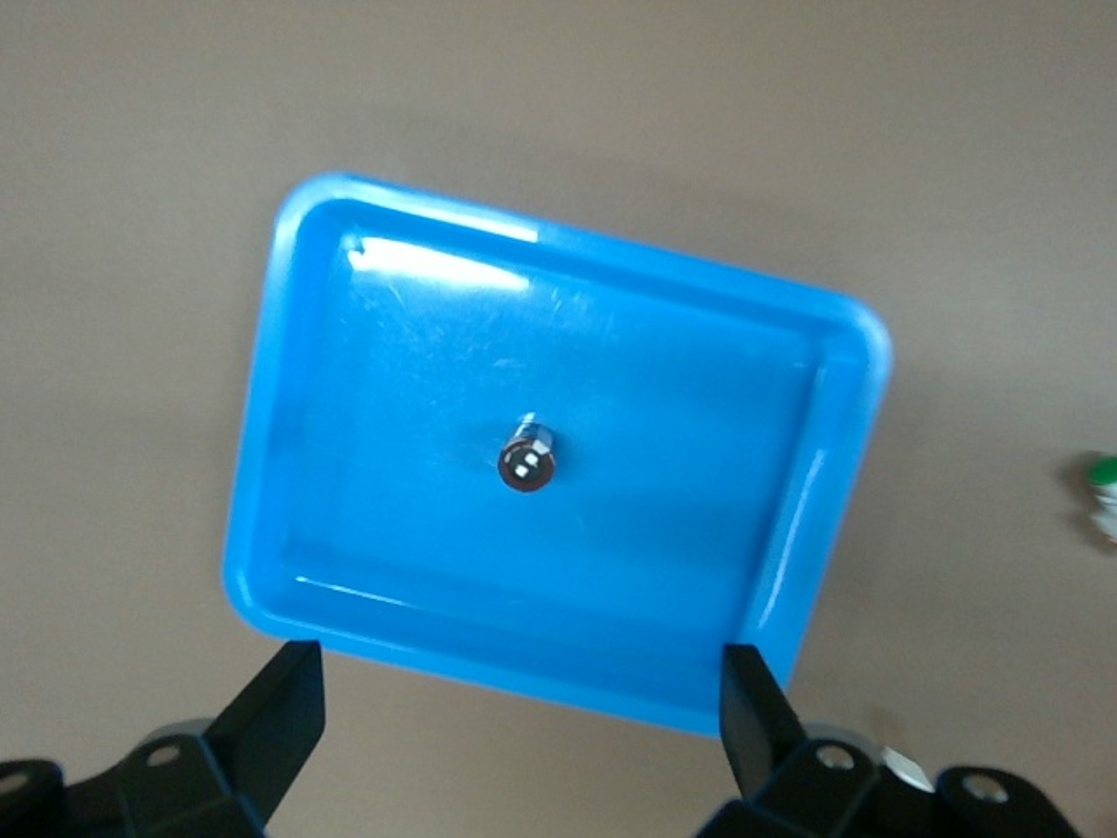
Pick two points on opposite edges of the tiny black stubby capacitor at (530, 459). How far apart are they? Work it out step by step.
Actual span ≈ 2.9 cm
Endpoints: (506, 443), (552, 474)
Span in pixels = √((552 − 506)² + (474 − 443)²) = 55 px
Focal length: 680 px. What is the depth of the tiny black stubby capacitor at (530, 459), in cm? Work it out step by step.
Depth = focal length × actual span ÷ span in pixels = 680 × 2.9 ÷ 55 = 35.9 cm
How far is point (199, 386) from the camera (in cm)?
39.3
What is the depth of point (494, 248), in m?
0.37
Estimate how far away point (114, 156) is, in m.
0.37
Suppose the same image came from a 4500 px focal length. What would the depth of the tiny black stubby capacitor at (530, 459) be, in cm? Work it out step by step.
Depth = focal length × actual span ÷ span in pixels = 4500 × 2.9 ÷ 55 = 237.3 cm
